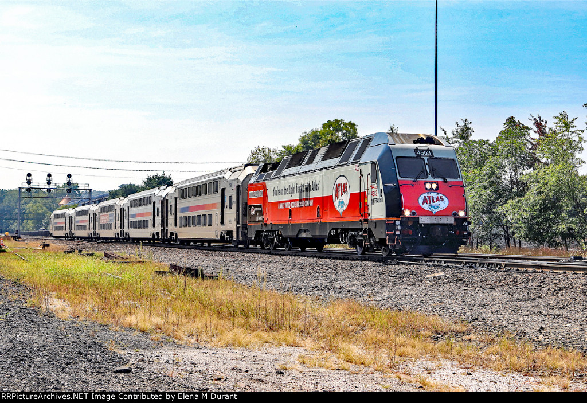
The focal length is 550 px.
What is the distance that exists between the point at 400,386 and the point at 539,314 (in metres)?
5.06

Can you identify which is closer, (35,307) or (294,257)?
(35,307)

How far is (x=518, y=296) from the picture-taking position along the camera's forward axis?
1098cm

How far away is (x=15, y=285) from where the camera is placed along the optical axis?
14016mm

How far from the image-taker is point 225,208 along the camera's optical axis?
102ft

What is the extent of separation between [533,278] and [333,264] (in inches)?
272

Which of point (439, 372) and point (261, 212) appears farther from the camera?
point (261, 212)

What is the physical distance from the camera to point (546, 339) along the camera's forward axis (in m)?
8.02

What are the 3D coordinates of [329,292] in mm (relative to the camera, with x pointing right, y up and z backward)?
(847, -2120, -12898)

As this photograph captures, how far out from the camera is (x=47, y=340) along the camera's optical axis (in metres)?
6.97

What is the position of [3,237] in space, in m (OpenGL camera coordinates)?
(-34.59, -4.24, -66.19)

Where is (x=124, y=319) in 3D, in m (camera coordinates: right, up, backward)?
(-2.79, -1.95, -9.15)

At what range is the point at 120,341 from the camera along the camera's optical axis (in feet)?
23.8

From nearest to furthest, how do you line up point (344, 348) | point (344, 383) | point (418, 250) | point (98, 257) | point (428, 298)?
point (344, 383)
point (344, 348)
point (428, 298)
point (418, 250)
point (98, 257)

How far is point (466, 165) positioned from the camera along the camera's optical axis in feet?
123

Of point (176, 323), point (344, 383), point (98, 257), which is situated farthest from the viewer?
point (98, 257)

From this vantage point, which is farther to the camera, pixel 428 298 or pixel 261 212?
pixel 261 212

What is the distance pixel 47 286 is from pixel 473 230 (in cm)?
2655

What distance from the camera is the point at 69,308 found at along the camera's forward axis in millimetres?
10305

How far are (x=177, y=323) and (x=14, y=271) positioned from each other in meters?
12.3

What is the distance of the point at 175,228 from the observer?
39.8 meters

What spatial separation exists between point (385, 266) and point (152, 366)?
10994 millimetres

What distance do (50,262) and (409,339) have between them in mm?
14518
